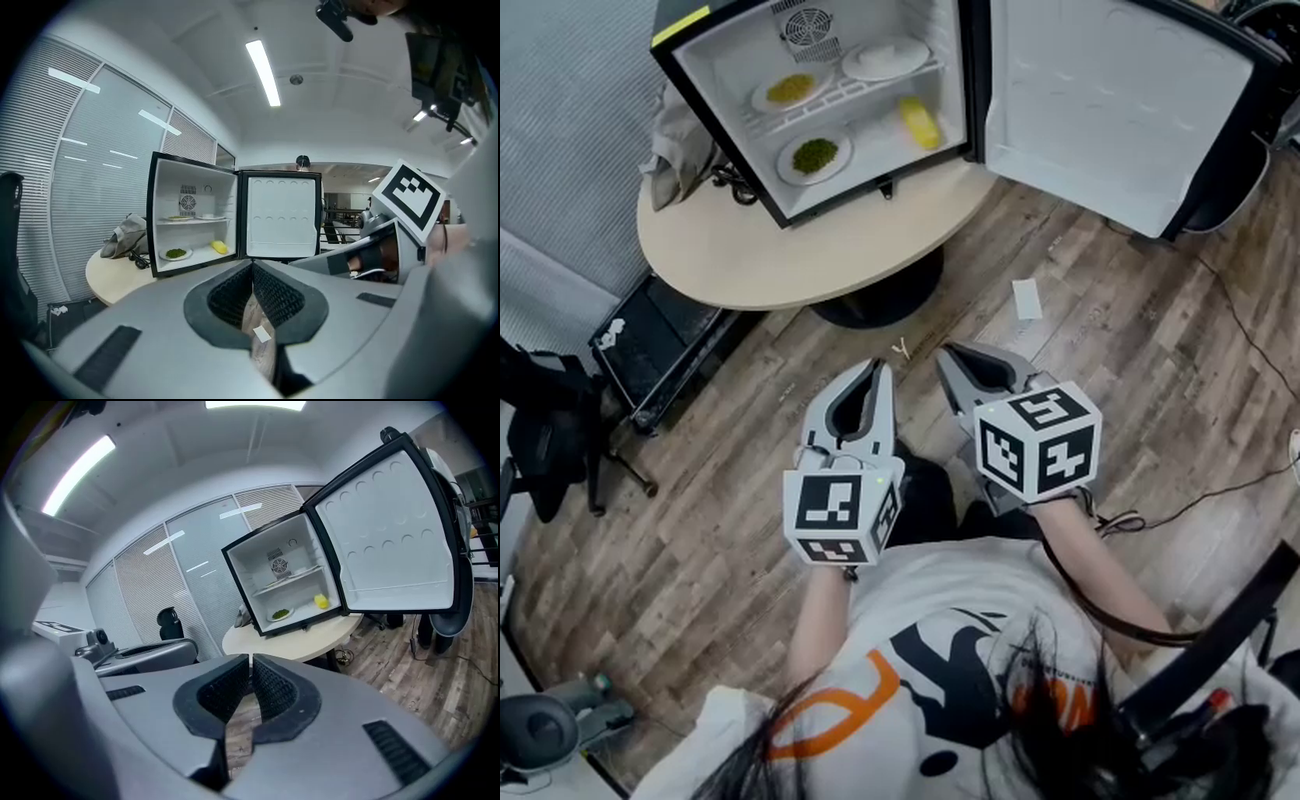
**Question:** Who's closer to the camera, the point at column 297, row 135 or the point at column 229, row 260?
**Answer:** The point at column 229, row 260

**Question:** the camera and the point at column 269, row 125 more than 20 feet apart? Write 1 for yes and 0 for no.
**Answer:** 0

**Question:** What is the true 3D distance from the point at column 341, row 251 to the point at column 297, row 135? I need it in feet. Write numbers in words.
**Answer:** Ten feet

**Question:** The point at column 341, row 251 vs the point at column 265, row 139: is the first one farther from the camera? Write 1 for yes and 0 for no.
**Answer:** 0

